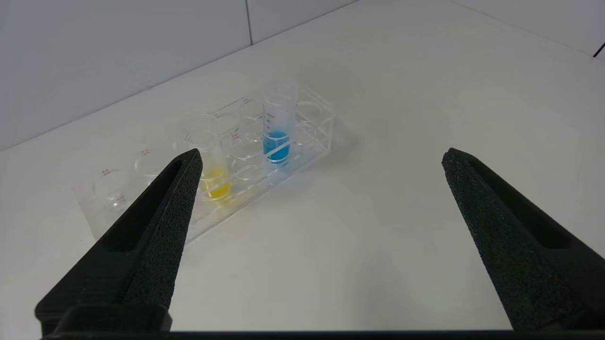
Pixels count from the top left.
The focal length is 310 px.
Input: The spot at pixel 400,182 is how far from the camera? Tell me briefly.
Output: I'd estimate 351mm.
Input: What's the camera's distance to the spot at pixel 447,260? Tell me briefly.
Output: That's 295mm.
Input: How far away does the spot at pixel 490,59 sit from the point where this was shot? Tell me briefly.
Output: 499mm, roughly.
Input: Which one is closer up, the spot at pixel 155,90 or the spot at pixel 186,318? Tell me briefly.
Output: The spot at pixel 186,318.
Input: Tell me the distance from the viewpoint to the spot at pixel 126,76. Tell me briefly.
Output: 414mm from the camera.
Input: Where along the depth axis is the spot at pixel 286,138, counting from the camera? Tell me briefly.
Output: About 307mm from the camera.
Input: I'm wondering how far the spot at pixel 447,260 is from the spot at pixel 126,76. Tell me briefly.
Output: I'd say 453mm.
